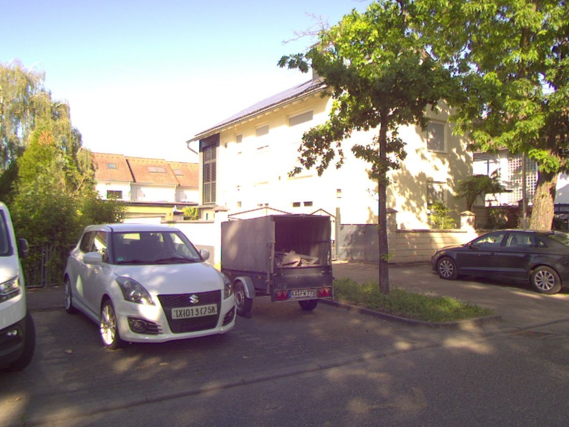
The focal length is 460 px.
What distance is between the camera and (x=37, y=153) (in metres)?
25.3

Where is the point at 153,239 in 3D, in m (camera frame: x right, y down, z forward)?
(-2.22, 0.42, 7.59)

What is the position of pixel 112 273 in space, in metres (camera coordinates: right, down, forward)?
(-2.18, 0.73, 5.67)

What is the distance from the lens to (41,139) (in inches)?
1016

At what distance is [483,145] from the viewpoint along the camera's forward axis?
15713mm

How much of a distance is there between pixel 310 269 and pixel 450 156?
16.6 meters

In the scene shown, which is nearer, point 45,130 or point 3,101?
point 45,130

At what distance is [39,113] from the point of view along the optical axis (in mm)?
29579

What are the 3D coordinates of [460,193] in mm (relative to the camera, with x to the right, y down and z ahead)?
(8260, -895, 22418)

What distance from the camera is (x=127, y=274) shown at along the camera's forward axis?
18.1ft

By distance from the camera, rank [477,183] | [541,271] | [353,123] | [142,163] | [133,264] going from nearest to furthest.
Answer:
[133,264] → [353,123] → [541,271] → [477,183] → [142,163]

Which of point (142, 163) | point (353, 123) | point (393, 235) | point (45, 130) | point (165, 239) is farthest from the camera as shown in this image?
point (142, 163)

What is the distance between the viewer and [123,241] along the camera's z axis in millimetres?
8079

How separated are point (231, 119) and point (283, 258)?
16.2 m

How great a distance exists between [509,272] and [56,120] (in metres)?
27.4

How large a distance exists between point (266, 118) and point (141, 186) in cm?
3580

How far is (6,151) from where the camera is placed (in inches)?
1176

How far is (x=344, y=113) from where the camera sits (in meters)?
9.99

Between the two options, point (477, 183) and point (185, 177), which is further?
point (185, 177)

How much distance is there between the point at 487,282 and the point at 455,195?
1136cm

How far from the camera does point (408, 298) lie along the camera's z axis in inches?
326

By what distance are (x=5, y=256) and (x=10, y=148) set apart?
91.5 feet

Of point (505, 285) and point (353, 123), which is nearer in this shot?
point (353, 123)
